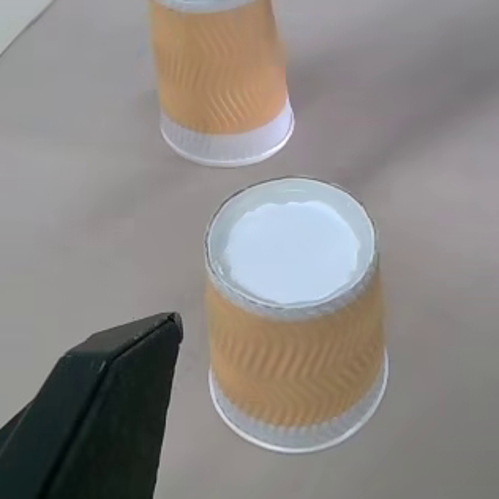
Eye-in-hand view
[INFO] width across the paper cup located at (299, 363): 5.6 cm
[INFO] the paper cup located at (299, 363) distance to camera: 19.5 cm
